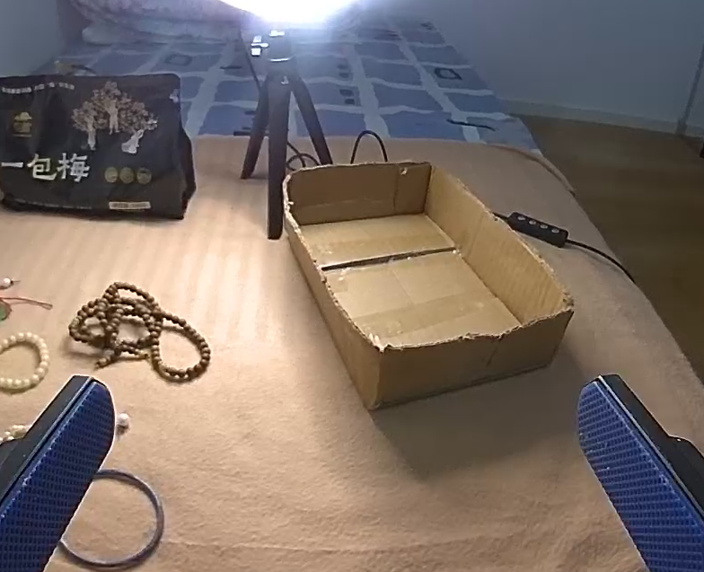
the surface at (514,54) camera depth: 173.7 centimetres
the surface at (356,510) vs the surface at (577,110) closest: the surface at (356,510)
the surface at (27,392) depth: 35.6 centimetres
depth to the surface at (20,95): 49.1 centimetres
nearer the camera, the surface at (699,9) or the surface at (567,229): the surface at (567,229)
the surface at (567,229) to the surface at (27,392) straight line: 57.9 centimetres
